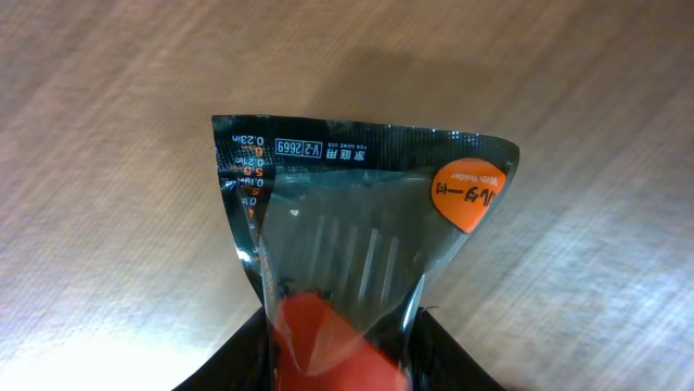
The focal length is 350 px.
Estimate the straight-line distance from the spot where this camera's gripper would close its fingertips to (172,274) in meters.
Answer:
0.07

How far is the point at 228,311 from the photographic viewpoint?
0.13 m

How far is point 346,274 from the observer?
7.3 centimetres

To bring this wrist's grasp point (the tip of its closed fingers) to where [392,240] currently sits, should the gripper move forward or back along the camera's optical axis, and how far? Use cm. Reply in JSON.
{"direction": "back", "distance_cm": 2.1}

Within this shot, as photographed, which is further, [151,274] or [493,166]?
[151,274]

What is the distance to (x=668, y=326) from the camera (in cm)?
13.3

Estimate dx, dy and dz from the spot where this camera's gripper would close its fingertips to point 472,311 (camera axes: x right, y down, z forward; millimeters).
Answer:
(48, 9, 36)

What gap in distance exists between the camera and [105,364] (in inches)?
5.12

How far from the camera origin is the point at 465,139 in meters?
0.07

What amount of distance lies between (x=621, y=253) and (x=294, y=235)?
130mm

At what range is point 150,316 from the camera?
0.13m

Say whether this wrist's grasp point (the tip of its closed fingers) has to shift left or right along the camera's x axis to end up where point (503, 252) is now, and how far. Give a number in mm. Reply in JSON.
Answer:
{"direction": "right", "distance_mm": 60}

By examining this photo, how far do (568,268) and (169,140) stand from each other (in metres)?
0.16

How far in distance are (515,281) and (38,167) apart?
7.17 inches

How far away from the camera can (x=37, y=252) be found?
0.423ft

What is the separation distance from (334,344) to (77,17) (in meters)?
0.15

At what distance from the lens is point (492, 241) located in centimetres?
13.1

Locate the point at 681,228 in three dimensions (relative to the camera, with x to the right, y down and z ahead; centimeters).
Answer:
(12.8, 1.3, 13.2)

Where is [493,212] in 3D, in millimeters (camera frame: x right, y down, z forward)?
(56, 7, 131)

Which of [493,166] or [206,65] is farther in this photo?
[206,65]

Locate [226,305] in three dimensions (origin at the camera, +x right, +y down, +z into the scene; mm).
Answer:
(-44, 41, 130)

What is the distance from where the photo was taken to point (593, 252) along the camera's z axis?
0.13 meters

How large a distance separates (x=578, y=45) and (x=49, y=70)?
196mm

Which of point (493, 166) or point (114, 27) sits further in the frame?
point (114, 27)

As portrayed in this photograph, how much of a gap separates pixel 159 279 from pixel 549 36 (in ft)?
0.56
